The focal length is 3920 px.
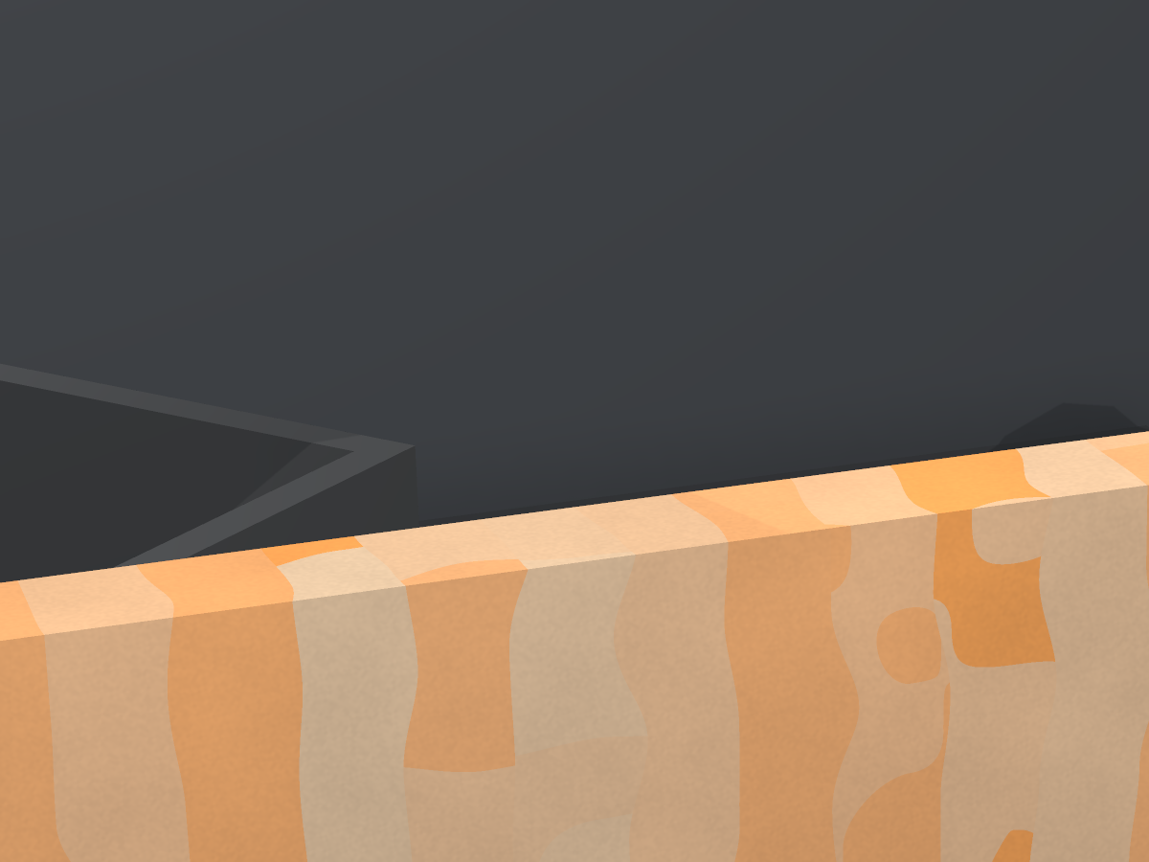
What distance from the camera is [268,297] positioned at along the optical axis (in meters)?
1.63

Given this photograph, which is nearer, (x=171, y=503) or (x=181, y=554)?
(x=181, y=554)

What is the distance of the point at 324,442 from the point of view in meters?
1.11

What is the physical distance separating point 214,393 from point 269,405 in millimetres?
25

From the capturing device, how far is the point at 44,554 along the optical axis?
1.18 m

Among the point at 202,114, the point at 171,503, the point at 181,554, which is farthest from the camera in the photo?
the point at 202,114

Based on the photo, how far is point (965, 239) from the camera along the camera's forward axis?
5.618ft

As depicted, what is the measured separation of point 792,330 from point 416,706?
1.21 metres

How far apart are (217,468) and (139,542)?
4.3 cm

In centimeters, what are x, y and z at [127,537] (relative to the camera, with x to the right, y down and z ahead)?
(-13.2, 3.2, 116.2)

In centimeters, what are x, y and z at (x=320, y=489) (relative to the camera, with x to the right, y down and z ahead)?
(-7.0, 1.6, 107.2)

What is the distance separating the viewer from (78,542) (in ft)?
3.85

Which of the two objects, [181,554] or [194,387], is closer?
[181,554]

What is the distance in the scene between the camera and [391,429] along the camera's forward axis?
166.4cm

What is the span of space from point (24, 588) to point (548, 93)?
1149 millimetres

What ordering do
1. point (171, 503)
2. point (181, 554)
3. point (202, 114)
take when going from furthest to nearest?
point (202, 114) > point (171, 503) > point (181, 554)

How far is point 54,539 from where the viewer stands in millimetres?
1180

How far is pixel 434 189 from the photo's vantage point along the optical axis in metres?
1.64

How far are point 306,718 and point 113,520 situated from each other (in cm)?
67.2

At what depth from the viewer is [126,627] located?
48.9 centimetres

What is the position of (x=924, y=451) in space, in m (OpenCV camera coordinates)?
(0.155, 0.009, 1.738)

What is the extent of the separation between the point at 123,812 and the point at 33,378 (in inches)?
27.11
